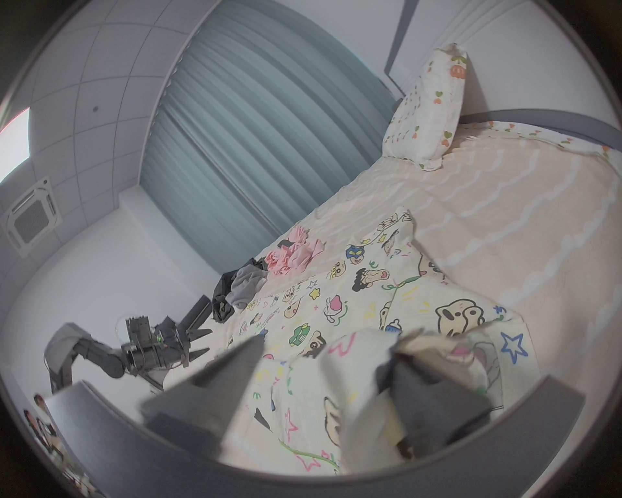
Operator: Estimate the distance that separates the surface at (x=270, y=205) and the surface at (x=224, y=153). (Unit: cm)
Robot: Looks like 77.7 centimetres.
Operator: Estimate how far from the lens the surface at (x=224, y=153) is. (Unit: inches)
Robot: Approximately 60.2 inches.
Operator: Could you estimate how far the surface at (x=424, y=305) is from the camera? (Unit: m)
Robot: It's roughly 0.129 metres from the lens.
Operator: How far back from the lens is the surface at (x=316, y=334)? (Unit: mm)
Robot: Estimated at 230 millimetres.
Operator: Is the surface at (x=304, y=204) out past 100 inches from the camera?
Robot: Nope
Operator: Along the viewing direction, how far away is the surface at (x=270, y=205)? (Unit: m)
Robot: Around 1.759 metres.
